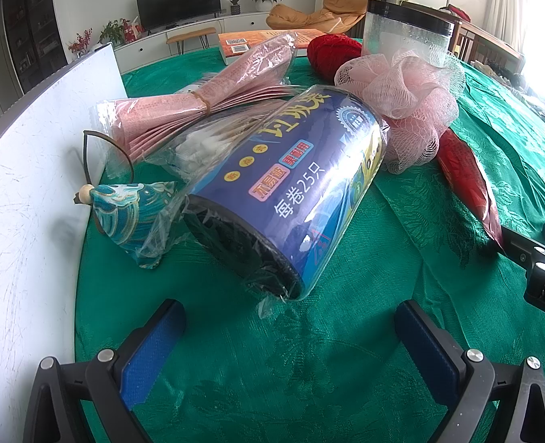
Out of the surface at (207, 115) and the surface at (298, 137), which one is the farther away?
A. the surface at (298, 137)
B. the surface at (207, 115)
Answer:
B. the surface at (207, 115)
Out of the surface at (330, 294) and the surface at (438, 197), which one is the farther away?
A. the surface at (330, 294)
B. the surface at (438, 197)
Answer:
B. the surface at (438, 197)
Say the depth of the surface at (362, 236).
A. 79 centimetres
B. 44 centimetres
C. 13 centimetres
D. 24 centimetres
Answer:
C. 13 centimetres
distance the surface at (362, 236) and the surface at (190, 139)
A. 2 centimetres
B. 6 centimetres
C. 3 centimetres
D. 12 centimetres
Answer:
D. 12 centimetres
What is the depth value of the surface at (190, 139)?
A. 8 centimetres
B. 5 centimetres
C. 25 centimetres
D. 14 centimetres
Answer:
D. 14 centimetres
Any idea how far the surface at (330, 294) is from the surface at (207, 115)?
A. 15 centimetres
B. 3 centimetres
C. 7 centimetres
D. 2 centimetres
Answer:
A. 15 centimetres
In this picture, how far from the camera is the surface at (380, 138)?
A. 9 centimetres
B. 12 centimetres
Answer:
B. 12 centimetres
